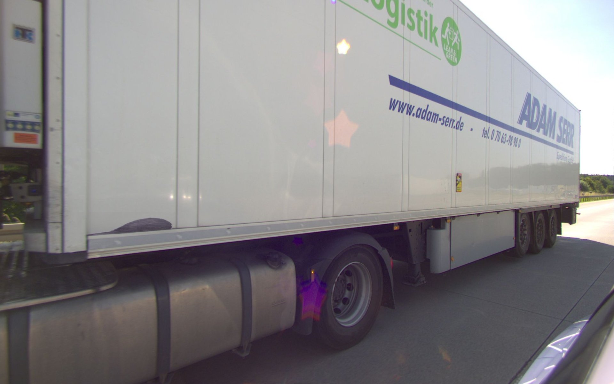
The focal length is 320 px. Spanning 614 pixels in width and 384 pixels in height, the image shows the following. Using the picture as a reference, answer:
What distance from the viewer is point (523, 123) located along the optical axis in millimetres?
6257

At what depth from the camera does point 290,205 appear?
245 cm

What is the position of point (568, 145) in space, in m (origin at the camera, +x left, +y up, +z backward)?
(-7.45, 1.15, -8.89)

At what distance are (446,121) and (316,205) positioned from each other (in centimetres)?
246

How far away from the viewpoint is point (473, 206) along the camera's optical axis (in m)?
4.75

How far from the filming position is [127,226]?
1.69 meters

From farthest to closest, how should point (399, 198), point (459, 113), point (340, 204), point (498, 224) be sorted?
1. point (498, 224)
2. point (459, 113)
3. point (399, 198)
4. point (340, 204)

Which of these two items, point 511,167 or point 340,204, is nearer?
point 340,204

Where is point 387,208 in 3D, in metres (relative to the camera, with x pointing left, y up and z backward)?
(-0.86, -0.20, -3.25)

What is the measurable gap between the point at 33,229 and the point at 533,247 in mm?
9096

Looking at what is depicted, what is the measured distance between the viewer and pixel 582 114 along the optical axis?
396 inches

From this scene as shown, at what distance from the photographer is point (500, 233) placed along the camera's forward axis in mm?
5706

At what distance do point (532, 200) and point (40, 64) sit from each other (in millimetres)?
7853

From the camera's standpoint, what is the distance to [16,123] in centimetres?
145

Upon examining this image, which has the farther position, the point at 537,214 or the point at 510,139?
the point at 537,214

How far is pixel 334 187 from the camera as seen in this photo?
276cm

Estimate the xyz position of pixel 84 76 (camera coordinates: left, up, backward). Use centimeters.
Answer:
(113, 55, -164)

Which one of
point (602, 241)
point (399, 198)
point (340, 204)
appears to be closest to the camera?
point (340, 204)

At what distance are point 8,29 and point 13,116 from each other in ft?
1.24

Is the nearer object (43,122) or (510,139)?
(43,122)

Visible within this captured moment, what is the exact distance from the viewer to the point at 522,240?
21.2 feet

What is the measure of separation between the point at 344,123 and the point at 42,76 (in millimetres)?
2107

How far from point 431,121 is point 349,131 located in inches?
58.5
